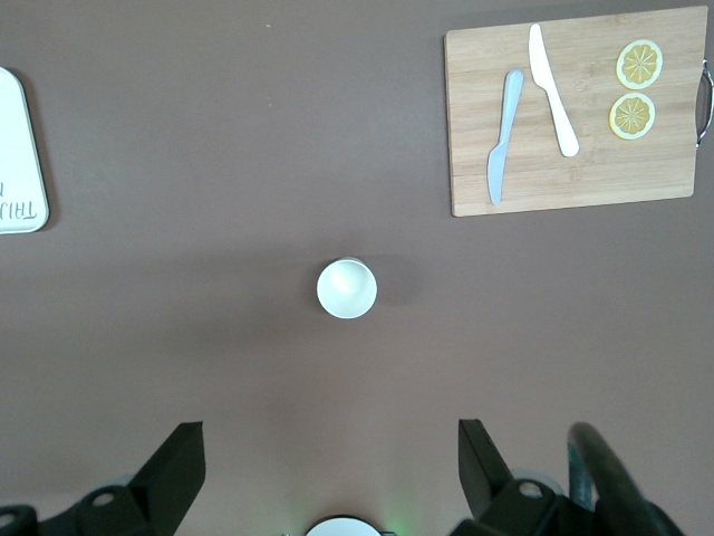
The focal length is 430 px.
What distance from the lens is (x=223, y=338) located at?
651 mm

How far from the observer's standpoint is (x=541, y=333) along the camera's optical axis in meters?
0.645

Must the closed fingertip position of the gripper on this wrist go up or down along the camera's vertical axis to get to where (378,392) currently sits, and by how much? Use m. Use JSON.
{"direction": "down", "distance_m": 0.130}

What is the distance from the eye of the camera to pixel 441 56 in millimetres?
568

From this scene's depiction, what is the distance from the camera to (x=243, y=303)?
63.9cm

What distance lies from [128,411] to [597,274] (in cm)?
74.5

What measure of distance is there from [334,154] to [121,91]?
11.83 inches

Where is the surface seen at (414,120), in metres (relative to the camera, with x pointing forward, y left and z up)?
(0.585, -0.075, 0.203)

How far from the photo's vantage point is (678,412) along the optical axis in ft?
2.197

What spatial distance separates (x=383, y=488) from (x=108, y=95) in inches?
28.12

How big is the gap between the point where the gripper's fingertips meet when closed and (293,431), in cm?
56.1

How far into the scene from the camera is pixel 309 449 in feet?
2.255

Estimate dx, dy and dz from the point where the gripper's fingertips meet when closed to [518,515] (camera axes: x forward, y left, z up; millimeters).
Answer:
(-69, -46, 5)

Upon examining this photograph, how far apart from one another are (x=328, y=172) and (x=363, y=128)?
0.075m

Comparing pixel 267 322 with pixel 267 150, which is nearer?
pixel 267 150

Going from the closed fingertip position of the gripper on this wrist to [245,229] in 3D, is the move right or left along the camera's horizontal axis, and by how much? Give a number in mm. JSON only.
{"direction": "left", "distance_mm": 151}

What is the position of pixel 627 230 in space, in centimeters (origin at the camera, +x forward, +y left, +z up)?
(61.2, -38.3, 5.6)

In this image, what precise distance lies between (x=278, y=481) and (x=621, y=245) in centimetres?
64.2

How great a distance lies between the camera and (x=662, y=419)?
672 millimetres

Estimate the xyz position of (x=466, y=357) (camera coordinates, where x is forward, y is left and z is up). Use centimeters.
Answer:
(65.4, -16.3, -13.4)

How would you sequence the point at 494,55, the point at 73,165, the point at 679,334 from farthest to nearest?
the point at 679,334, the point at 73,165, the point at 494,55

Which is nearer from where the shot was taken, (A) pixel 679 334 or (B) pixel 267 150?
(B) pixel 267 150

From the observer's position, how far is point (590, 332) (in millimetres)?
644

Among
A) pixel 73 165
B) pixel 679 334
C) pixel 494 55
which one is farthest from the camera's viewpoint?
pixel 679 334

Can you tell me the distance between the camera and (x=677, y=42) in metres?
0.557

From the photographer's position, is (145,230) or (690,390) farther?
(690,390)

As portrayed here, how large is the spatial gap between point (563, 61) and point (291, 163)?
0.384 meters
